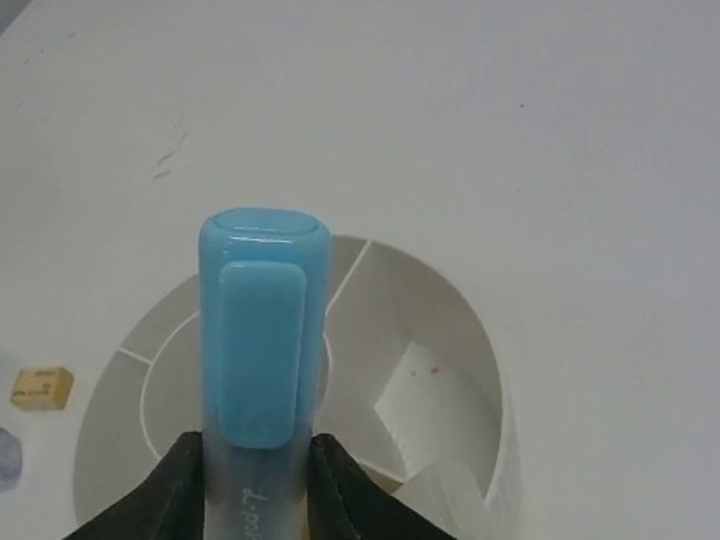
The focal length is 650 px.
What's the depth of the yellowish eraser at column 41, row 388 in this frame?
around 372 mm
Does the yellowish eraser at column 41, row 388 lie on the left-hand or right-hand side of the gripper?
left
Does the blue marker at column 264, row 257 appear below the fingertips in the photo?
no
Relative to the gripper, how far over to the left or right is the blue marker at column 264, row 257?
right: 2 mm
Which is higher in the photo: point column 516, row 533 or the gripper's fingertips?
the gripper's fingertips
